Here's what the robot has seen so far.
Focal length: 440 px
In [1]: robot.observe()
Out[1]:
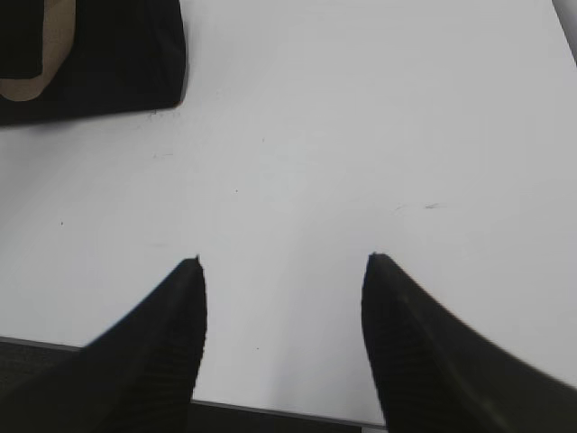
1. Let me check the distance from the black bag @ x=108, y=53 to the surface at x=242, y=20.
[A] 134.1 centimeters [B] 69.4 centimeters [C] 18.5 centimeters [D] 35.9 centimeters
C
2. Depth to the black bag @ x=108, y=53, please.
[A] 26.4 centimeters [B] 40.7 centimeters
B
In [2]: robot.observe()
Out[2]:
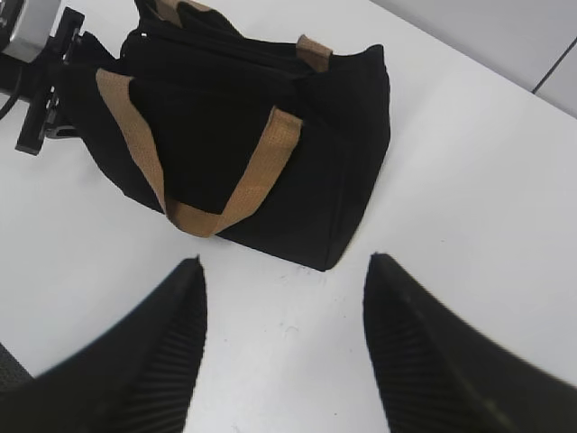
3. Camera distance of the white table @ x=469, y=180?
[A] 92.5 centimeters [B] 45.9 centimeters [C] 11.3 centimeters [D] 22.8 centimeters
B
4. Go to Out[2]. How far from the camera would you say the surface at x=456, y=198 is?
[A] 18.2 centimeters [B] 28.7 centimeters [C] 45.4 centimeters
C
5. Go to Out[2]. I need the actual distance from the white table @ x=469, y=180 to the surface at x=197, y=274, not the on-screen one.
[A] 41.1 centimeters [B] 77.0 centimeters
A
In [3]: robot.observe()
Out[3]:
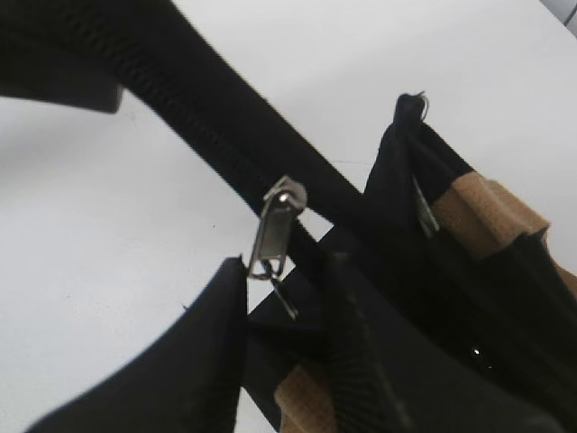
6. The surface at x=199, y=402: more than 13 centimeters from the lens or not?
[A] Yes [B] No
B
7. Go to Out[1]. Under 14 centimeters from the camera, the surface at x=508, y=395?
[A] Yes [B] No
A
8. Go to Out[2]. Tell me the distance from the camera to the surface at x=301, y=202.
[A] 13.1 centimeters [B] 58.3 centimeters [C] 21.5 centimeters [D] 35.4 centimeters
D
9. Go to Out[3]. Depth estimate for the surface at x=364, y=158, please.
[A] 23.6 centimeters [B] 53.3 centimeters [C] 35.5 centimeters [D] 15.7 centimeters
C
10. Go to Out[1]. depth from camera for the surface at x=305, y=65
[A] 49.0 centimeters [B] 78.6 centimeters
A
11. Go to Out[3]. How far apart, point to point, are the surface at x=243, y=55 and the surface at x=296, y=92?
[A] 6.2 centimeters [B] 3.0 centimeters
A
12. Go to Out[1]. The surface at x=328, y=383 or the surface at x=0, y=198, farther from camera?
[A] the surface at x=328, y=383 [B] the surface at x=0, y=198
B
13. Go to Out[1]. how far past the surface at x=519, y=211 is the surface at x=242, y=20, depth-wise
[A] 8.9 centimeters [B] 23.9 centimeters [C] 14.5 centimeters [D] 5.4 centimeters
C
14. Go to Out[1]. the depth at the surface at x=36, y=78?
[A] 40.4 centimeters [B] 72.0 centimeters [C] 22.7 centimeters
A
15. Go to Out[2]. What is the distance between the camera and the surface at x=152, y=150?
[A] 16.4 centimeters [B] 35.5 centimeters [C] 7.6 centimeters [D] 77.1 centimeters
B
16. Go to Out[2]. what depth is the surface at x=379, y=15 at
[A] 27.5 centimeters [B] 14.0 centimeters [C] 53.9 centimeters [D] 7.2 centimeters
C
